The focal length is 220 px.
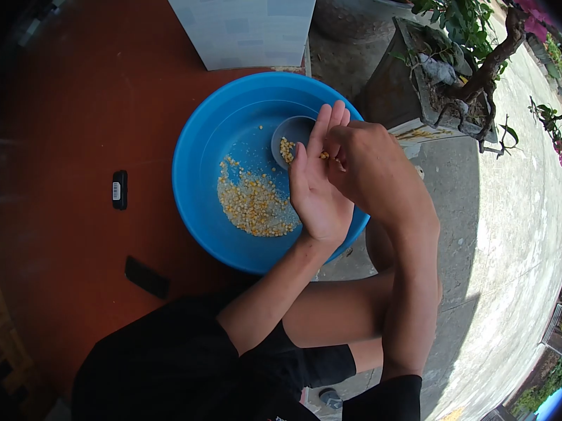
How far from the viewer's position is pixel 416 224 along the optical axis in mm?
171

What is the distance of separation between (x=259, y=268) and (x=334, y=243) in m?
0.159

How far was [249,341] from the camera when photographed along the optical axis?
0.979ft

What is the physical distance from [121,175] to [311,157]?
1.744ft

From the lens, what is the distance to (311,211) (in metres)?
0.239

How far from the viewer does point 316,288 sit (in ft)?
1.056

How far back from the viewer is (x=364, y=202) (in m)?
0.202

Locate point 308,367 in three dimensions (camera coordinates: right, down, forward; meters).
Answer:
(0.062, 0.368, 0.404)

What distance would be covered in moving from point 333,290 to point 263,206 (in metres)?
0.257

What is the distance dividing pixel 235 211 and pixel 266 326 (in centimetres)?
27.1

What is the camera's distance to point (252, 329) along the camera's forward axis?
291mm

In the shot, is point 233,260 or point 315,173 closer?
point 315,173

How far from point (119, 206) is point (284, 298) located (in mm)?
516

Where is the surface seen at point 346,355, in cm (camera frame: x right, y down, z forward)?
(15.7, 34.9, 41.6)

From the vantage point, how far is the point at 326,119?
25.7 centimetres

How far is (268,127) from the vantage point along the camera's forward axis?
1.618 ft

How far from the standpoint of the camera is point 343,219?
0.267m

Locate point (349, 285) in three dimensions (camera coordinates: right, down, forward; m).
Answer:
(0.107, 0.118, 0.314)

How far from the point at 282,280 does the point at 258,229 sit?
0.227m
